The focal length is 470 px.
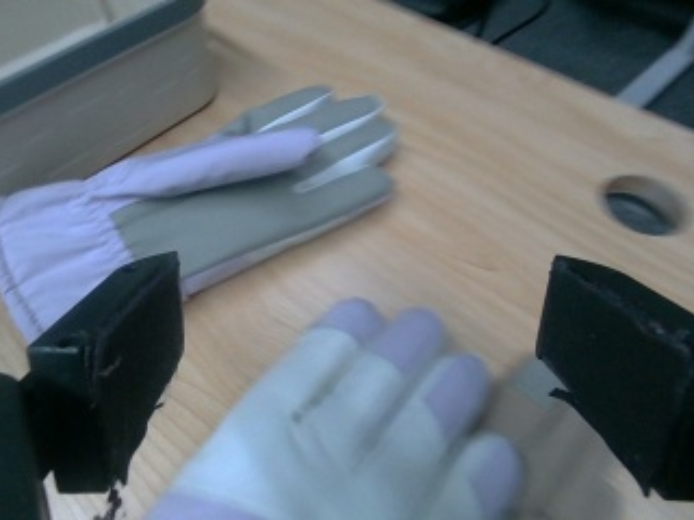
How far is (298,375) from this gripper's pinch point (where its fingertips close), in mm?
98

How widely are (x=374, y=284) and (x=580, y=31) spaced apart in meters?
1.556

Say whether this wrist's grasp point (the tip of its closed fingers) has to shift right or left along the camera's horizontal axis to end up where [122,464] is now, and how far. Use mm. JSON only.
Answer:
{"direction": "left", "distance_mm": 34}

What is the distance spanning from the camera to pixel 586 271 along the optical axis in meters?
0.085

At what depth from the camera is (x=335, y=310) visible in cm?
22.7

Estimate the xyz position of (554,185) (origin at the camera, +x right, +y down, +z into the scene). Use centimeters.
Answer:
(13.3, -4.8, 31.3)

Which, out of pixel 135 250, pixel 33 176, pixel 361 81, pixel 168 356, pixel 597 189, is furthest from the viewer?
pixel 361 81

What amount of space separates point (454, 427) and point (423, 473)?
0.077 feet

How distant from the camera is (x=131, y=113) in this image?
302 millimetres

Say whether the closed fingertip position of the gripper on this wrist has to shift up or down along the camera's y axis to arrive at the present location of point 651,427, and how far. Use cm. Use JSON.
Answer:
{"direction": "down", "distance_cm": 1.8}

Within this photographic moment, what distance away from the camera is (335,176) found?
11.34 inches

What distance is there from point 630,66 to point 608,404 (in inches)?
63.39

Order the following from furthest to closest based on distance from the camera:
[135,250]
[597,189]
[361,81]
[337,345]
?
[361,81] → [597,189] → [135,250] → [337,345]

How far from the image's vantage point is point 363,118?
31.3 cm

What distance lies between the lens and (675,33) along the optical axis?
58.04 inches

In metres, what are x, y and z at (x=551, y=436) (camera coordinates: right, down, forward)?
(0.094, 0.082, 0.224)

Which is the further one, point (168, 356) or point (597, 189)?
point (597, 189)

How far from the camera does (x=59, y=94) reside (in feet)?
0.838

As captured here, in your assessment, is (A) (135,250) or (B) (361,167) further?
(B) (361,167)

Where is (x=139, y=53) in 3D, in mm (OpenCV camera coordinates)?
(-126, -127, 278)

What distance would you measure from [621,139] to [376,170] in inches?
7.08

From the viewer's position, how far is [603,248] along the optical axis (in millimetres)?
285

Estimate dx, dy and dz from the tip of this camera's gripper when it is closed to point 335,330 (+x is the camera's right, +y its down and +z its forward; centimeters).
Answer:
(-0.7, 2.6, 10.2)

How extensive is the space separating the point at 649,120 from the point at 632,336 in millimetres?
344

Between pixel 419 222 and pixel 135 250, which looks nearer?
pixel 135 250

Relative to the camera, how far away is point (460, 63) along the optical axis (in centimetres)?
38.6

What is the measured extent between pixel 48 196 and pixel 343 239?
17.2 centimetres
